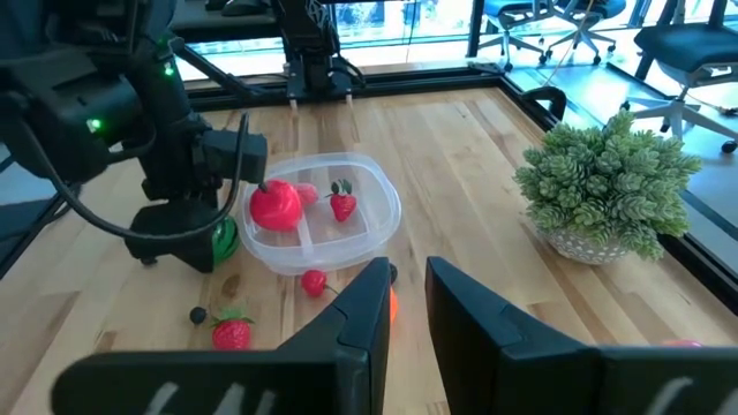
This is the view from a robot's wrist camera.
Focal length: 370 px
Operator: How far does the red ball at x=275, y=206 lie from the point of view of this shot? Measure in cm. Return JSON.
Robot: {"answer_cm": 41.2}
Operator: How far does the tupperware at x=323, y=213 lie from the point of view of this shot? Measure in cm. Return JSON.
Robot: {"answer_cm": 46.5}
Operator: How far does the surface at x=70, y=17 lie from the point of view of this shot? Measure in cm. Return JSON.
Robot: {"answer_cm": 24.6}
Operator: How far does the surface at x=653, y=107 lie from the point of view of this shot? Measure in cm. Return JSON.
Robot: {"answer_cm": 242.7}
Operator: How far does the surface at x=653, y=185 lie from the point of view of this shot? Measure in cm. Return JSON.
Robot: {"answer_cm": 31.1}
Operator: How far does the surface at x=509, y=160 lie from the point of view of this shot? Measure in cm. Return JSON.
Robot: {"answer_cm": 55.4}
